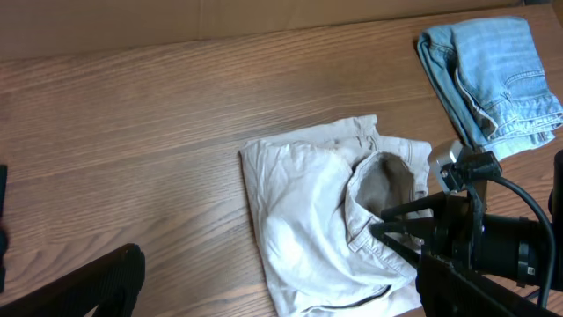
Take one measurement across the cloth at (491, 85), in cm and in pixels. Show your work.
Actual size ≈ 26.7 cm
Opposite edges: (465, 21), (519, 151)
Apparent size = √((519 - 465)² + (151 - 21)²) = 141 px
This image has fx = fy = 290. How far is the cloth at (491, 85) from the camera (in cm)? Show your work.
Depth = focal length × actual size / apparent size = 290 × 26.7 / 141 = 54.9 cm
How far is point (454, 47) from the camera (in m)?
0.511
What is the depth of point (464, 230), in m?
0.260
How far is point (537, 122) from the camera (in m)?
0.528
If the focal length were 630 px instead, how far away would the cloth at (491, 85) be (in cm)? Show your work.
Depth = focal length × actual size / apparent size = 630 × 26.7 / 141 = 119.3 cm
